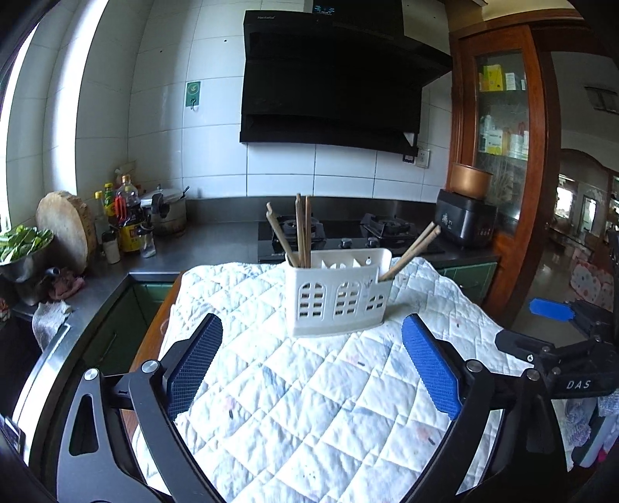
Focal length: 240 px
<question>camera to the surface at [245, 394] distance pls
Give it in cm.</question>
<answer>28.7 cm from the camera.</answer>
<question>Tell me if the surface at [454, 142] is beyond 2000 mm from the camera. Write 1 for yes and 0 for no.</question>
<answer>0</answer>
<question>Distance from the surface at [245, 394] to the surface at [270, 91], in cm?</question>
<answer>Around 105.0 cm.</answer>
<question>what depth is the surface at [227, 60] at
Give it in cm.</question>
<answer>It's 81.2 cm away.</answer>
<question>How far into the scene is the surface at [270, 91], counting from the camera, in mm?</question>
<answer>Looks like 849 mm.</answer>
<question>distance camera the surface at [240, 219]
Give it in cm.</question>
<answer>Maybe 111.0 cm.</answer>
